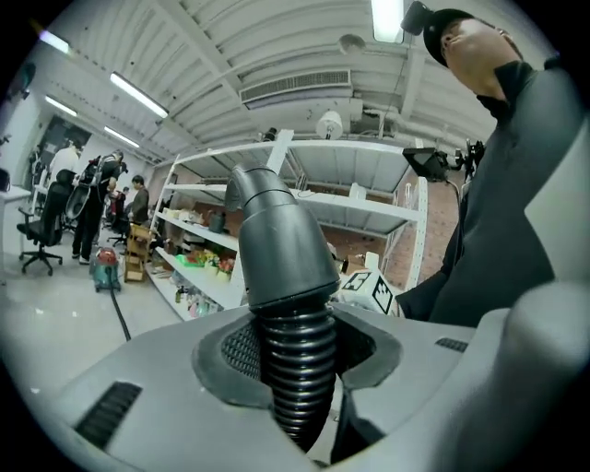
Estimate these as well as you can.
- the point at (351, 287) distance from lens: 216 millimeters
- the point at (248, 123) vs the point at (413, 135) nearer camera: The point at (413, 135)
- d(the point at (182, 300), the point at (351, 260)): 1717 millimeters
